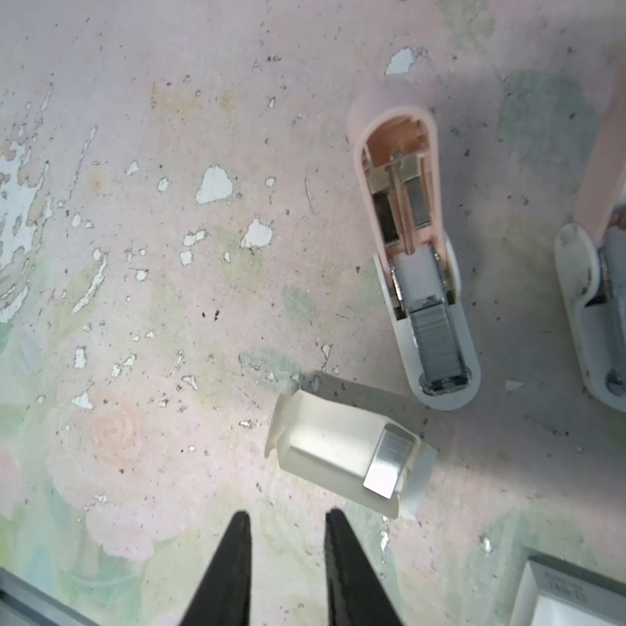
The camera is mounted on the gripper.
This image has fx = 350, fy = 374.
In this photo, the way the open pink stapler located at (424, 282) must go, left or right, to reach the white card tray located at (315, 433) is left.
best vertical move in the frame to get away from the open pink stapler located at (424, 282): down
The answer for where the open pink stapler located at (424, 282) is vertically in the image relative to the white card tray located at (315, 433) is up.
